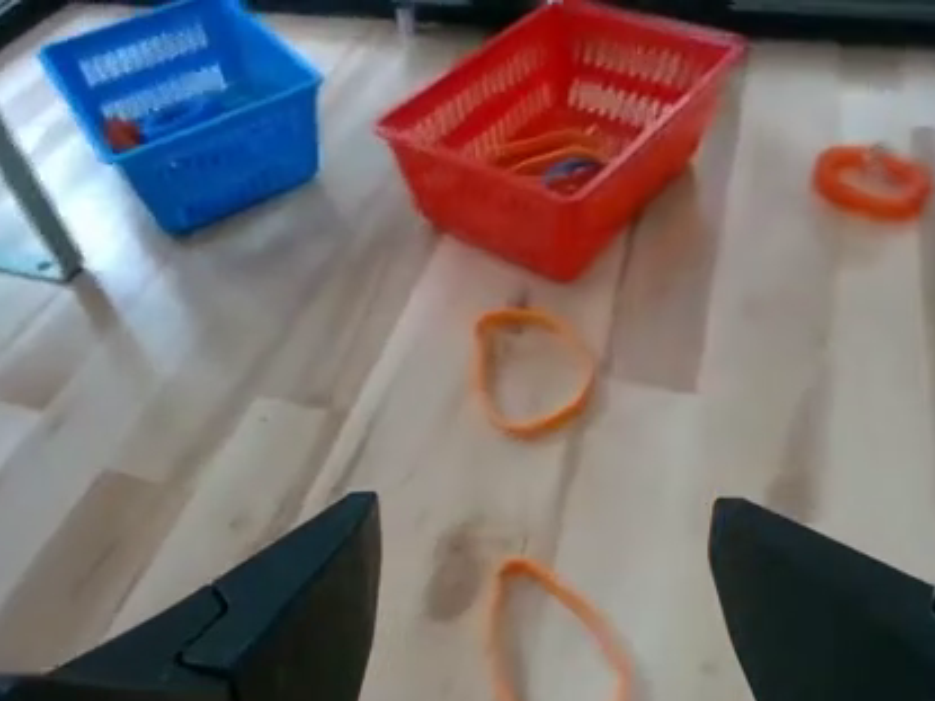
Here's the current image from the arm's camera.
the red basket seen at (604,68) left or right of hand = right
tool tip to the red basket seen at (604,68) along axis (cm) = 34
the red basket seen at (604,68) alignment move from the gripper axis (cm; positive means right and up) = [6, 10]
